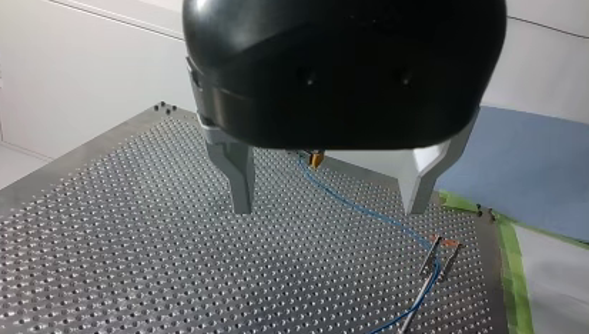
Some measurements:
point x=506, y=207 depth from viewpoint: 1008 mm
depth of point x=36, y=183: 697 mm
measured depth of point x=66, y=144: 1837 mm
